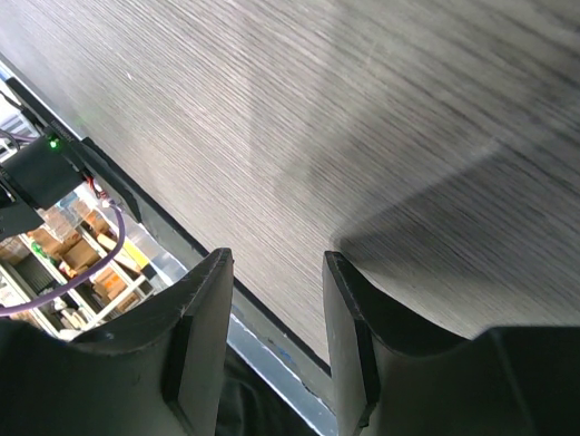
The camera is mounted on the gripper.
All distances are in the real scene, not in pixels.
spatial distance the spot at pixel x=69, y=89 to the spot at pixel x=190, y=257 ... 18.1 centimetres.
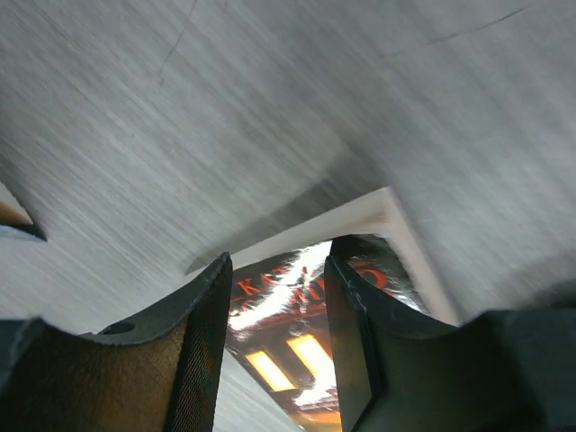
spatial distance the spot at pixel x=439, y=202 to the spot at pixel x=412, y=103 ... 4.5 centimetres.
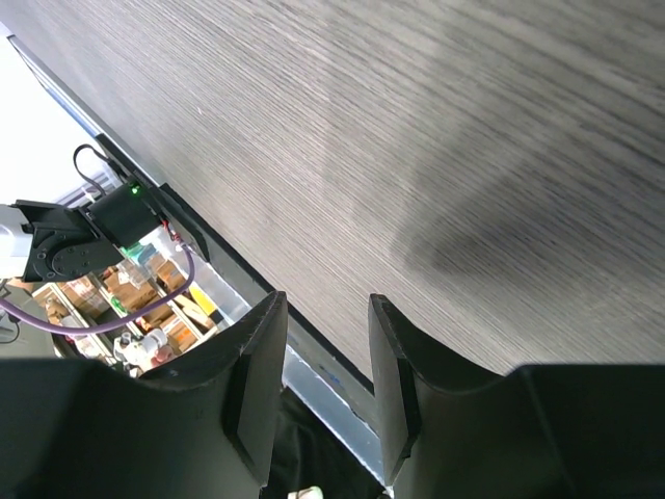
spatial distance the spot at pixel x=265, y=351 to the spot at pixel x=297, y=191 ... 9.5 centimetres.
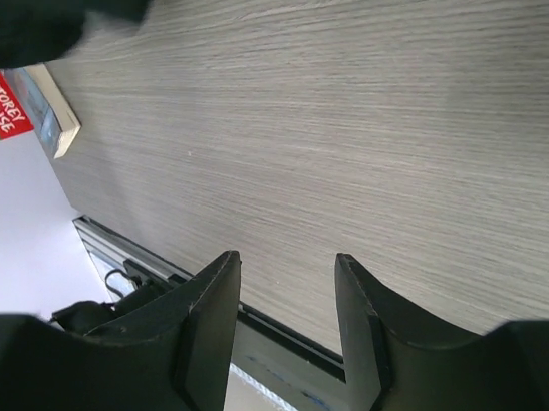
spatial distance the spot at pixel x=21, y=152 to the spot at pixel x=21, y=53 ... 48.1 centimetres.
